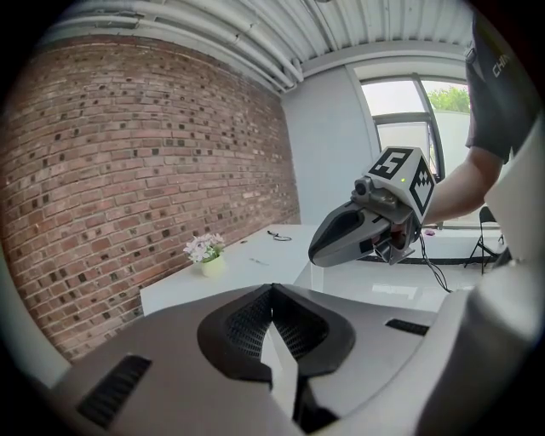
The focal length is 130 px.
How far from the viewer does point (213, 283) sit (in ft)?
1.735

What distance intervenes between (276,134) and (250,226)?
1.236m

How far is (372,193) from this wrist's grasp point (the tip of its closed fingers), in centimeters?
16.2

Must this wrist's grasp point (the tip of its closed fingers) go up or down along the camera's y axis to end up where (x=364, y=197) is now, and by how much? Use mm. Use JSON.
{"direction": "up", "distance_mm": 84}

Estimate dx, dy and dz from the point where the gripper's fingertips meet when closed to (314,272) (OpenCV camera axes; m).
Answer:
(0.393, 0.468, 1.064)

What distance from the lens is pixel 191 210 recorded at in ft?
2.437

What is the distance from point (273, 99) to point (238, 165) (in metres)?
1.362

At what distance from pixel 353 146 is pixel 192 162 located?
5.693ft

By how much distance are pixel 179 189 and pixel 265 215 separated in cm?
83.0

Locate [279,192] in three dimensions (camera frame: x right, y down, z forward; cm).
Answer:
(7.6, -32.4, 154.3)

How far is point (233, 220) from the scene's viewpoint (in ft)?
3.323

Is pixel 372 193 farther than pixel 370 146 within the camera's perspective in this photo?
No

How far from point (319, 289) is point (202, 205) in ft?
4.280

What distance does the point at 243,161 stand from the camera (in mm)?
1083

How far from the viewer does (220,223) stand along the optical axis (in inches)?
35.99

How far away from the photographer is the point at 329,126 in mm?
1423

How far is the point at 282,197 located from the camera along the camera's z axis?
1.591m

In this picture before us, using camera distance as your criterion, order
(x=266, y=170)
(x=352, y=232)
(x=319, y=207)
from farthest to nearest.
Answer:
(x=319, y=207) → (x=266, y=170) → (x=352, y=232)

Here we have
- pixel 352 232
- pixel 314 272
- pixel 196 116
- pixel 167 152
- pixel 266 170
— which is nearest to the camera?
pixel 352 232

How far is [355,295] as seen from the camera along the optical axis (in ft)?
3.569

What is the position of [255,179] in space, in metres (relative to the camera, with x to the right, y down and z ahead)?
(-0.170, -0.384, 1.218)

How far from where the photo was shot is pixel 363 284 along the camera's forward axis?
1190 mm

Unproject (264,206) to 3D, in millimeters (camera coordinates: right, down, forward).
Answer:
(-93, -126, 1319)

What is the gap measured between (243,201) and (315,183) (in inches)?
44.61

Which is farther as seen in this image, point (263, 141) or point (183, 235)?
point (263, 141)

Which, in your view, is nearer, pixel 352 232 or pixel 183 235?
pixel 352 232

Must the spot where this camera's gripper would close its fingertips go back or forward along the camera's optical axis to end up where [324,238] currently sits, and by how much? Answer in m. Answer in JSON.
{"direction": "forward", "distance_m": 0.066}
